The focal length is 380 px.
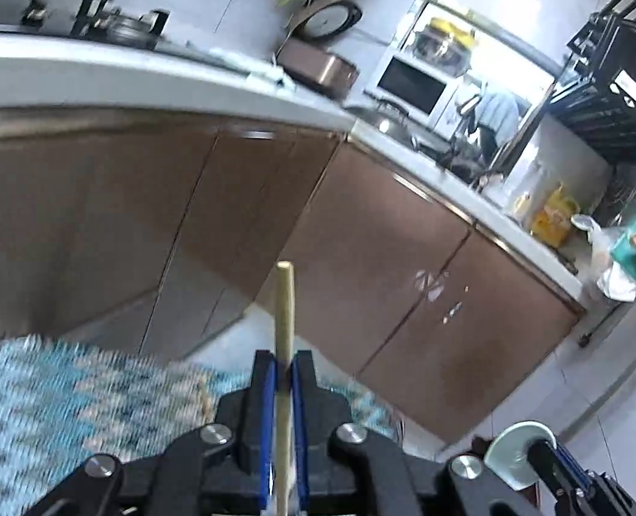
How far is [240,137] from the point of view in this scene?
569 millimetres

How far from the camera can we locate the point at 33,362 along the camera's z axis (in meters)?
0.337

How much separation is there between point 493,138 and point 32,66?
138.0cm

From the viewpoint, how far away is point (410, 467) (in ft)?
0.228

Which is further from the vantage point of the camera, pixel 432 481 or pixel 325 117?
pixel 325 117

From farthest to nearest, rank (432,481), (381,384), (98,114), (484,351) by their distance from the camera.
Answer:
(381,384)
(484,351)
(98,114)
(432,481)

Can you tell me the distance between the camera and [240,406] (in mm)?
89

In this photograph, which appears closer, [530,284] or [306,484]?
[306,484]

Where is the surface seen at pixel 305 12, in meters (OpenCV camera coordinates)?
(-0.028, -0.955, 1.228)

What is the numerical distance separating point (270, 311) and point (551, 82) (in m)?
1.548

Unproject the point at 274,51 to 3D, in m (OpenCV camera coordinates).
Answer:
(-0.167, -0.871, 1.395)

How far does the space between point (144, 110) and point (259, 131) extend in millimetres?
280

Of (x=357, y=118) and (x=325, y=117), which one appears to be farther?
(x=357, y=118)

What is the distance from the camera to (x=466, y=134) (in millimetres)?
1313

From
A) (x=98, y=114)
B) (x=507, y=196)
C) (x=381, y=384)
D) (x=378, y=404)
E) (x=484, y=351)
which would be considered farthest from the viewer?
(x=507, y=196)

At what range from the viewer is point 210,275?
822 mm

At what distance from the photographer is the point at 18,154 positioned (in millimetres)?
238

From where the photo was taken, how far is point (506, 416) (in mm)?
1006

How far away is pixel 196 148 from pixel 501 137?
1.157m

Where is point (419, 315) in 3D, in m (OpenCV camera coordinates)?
(0.311, 0.173, 1.103)

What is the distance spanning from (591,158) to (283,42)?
1.358m

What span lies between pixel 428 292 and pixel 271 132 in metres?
0.677

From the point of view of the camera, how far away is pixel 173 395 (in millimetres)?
420
